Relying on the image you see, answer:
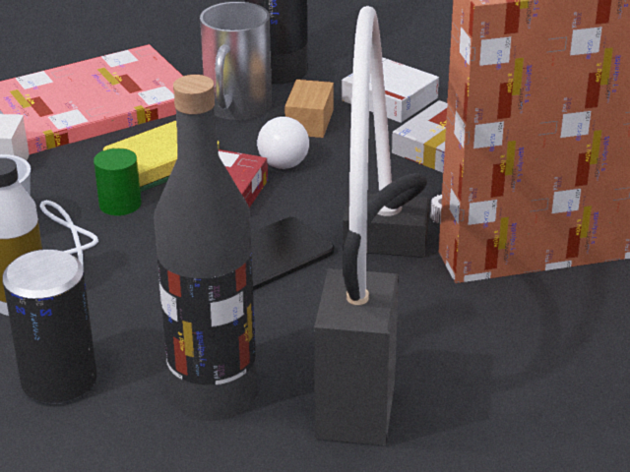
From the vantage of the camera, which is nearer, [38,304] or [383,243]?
[38,304]

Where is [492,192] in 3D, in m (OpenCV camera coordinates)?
(0.165, -0.041, 1.217)

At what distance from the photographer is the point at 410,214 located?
1.296 metres

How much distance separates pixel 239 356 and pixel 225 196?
151 millimetres

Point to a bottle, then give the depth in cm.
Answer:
(205, 268), 102.1 cm

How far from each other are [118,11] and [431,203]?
643mm

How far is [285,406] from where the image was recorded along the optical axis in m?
1.125

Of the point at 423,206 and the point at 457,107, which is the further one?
the point at 423,206

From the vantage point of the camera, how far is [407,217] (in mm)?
1292

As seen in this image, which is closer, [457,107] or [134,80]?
[457,107]

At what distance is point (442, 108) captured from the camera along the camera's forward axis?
149.8cm

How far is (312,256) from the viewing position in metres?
1.294

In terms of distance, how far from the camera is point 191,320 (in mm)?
1051

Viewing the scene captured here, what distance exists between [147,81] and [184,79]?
0.613m

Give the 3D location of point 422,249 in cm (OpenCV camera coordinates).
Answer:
(10.7, 1.3, 129.8)

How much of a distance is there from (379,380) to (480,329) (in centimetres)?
19.8

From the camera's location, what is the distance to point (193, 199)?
0.999 metres

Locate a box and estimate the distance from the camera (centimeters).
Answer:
(400, 89), 153.4 centimeters

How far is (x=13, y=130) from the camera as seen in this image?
1.417 metres
